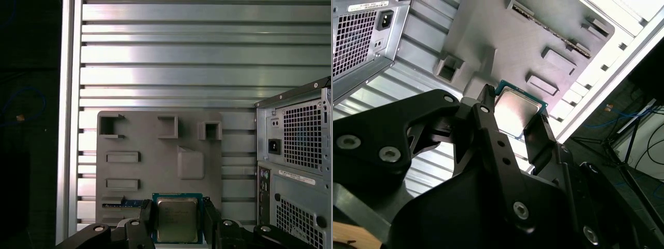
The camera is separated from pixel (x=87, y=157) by thirty-seven centimetres.
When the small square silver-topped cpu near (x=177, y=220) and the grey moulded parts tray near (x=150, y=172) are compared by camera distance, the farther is the grey moulded parts tray.
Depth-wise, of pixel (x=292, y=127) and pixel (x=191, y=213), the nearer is pixel (x=191, y=213).
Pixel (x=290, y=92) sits twenty-six centimetres from the camera.
